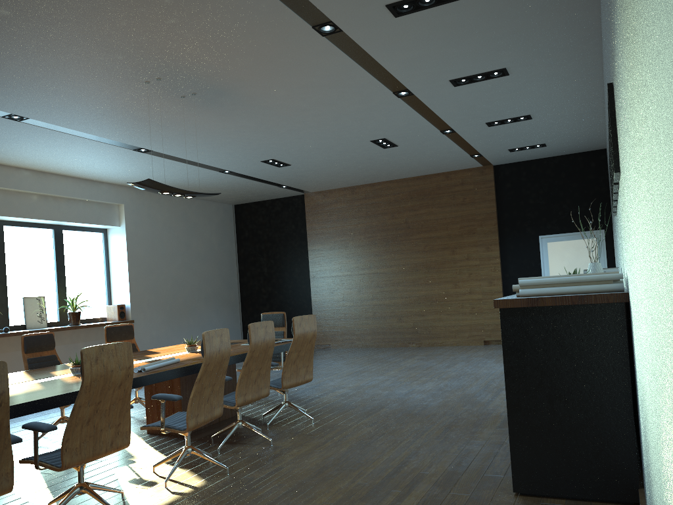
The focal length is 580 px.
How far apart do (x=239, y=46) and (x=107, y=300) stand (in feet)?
25.0

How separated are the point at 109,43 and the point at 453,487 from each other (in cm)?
470

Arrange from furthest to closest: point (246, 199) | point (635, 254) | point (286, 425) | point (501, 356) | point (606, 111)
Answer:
point (246, 199) → point (501, 356) → point (606, 111) → point (286, 425) → point (635, 254)

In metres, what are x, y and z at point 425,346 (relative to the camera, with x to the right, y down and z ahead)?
(1.93, 1.45, 12.63)

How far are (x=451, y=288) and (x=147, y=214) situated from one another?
21.6 feet

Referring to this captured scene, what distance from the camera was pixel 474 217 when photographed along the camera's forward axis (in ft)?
39.9

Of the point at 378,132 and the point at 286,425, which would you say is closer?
the point at 286,425

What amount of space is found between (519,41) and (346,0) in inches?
80.4

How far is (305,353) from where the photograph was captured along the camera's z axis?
20.2 ft

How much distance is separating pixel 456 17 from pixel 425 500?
4063mm

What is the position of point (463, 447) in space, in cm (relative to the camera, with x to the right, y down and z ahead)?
(104, 138, 479)

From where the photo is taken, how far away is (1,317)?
957 cm

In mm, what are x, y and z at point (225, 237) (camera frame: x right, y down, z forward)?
(-2758, -1055, 14499)

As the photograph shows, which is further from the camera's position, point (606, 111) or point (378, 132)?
point (378, 132)

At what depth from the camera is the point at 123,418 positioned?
3920 millimetres

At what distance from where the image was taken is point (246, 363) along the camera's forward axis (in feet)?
16.9

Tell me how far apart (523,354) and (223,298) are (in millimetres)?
11343

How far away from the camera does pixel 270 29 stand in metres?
5.17

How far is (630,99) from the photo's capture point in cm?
160

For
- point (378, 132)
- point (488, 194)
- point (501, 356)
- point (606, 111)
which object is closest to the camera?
point (606, 111)

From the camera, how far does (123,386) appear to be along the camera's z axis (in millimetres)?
3833

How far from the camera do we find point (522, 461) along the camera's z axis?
11.9 ft

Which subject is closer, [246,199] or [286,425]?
[286,425]
